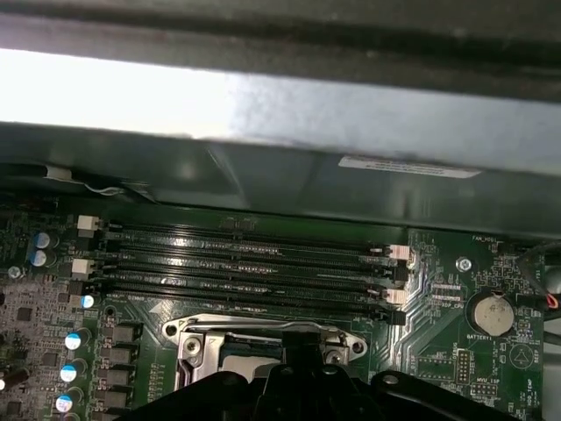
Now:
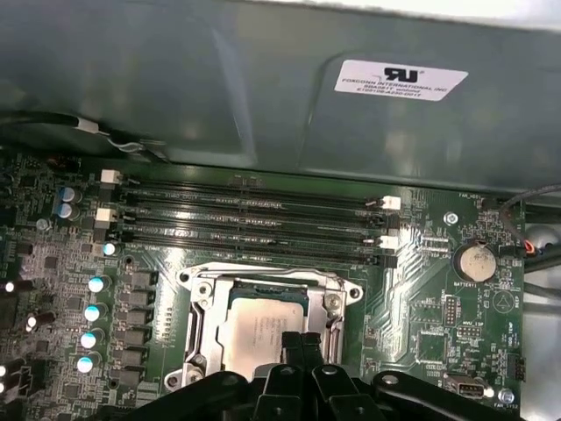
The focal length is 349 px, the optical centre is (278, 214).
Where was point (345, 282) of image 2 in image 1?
[348, 336]
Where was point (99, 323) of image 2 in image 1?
[77, 381]
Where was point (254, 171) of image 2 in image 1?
[249, 212]
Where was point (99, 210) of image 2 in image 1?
[76, 260]
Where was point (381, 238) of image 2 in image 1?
[388, 291]
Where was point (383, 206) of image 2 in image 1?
[390, 255]
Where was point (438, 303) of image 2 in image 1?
[450, 357]
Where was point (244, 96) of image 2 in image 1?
[230, 162]
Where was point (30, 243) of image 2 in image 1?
[1, 292]
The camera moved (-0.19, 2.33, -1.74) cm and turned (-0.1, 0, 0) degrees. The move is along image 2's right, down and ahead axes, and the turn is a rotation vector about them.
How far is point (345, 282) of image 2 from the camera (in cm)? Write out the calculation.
Match in image 1: (348, 336)
Lens distortion: small
Corrected for the turn = (348, 336) rotated by (0.1, 0, 0) degrees = (348, 335)
Shift in y = 335 - 282 = 53 px
Pixels from centre = 335 - 214 = 121 px
Depth = (focal length × move down - pixels from centre × move ahead) / shift = (349 × 2.33 - 121 × (-1.74)) / 53 = (813.17 - (-210.54)) / 53 = 1023.71 / 53 = 19.3 cm
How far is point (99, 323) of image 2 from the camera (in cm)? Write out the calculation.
Match in image 1: (77, 381)
Lens distortion: small
Corrected for the turn = (77, 381) rotated by (0.1, 0, 0) degrees = (77, 380)
Shift in y = 380 - 323 = 57 px
Pixels from centre = 380 - 214 = 166 px
Depth = (focal length × move down - pixels from centre × move ahead) / shift = (349 × 2.33 - 166 × (-1.74)) / 57 = (813.17 - (-288.84)) / 57 = 1102.01 / 57 = 19.3 cm
